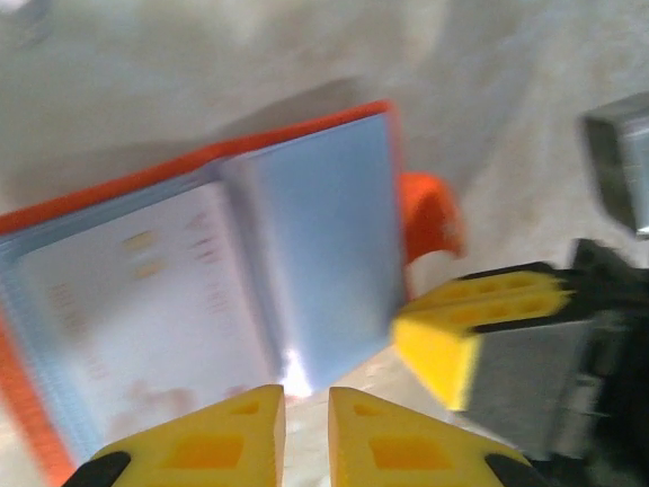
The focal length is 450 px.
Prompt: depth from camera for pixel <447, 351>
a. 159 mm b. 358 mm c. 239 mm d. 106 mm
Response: a

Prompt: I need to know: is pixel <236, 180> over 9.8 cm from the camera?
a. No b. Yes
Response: b

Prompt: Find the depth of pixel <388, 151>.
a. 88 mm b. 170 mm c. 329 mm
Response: b

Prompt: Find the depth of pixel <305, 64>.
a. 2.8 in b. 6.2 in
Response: b

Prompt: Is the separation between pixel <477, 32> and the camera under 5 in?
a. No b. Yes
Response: a

